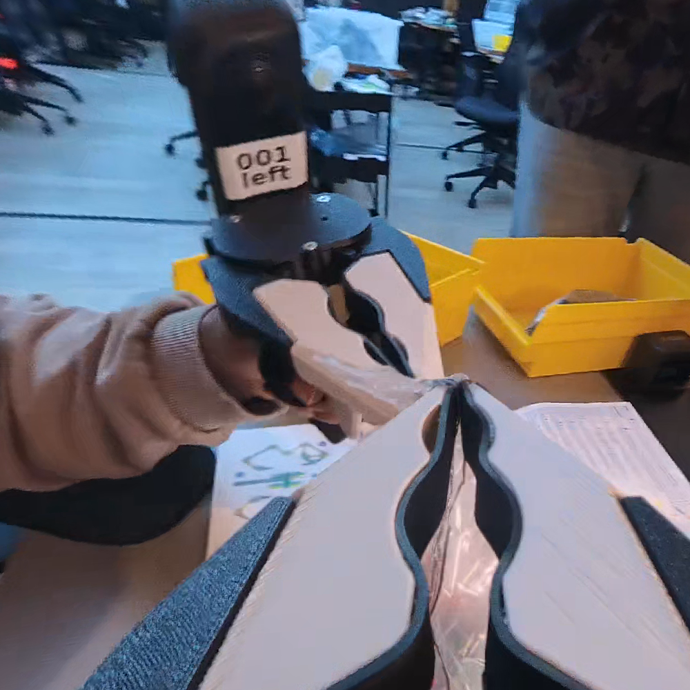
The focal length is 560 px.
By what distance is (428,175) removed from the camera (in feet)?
14.348

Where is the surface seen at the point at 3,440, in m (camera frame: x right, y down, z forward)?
(-0.211, 0.068, 0.410)

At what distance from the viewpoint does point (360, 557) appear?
0.081 m

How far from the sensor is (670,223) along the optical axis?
88.8cm

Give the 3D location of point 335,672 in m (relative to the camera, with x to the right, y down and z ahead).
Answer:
(-0.001, 0.040, 0.063)

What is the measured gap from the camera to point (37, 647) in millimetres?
372

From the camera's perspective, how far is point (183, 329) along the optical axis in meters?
0.343

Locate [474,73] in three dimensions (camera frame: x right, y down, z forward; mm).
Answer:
(1006, -1907, 4302)

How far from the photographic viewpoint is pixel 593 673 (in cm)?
5.6

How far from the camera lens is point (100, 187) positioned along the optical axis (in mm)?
3639

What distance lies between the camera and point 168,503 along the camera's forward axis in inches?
18.21

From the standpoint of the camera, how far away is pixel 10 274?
102.12 inches
